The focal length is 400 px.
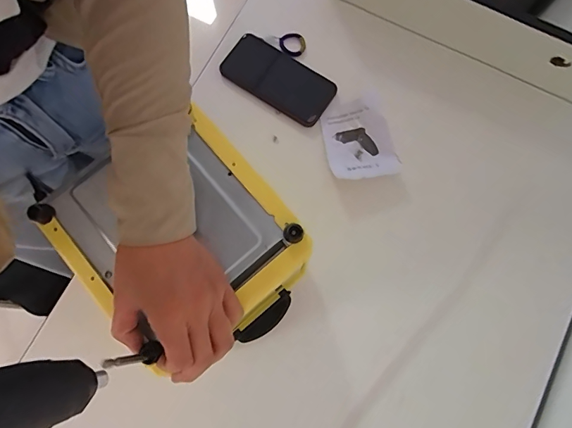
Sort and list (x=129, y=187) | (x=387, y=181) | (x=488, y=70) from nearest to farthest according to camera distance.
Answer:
(x=129, y=187) < (x=387, y=181) < (x=488, y=70)

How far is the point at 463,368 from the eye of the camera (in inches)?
21.53

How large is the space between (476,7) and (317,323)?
47.0cm

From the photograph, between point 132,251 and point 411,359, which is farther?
point 411,359

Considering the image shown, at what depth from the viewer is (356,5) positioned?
0.616 meters

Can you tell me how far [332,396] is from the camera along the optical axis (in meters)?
0.534

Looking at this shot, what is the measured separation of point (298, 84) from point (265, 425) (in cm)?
48.4

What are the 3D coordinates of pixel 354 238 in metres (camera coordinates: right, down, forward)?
(0.098, 0.035, 0.573)

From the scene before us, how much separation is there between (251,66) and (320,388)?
0.469m

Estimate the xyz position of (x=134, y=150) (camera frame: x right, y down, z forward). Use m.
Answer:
(-0.115, -0.048, 0.302)

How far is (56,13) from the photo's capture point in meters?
0.332

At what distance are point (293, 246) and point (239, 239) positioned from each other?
2.05 inches

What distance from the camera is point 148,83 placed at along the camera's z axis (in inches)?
11.33

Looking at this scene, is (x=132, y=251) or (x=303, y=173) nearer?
(x=132, y=251)

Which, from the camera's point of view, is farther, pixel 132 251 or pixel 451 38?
pixel 451 38

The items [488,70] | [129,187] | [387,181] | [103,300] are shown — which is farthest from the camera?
[488,70]

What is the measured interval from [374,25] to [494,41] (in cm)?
17.4

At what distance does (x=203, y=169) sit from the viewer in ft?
1.273

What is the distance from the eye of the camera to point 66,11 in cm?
33.5

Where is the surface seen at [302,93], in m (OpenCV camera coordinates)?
(0.024, -0.178, 0.587)

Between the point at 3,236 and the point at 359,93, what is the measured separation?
1.562 feet

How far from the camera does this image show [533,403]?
0.529 m

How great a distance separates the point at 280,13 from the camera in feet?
1.978
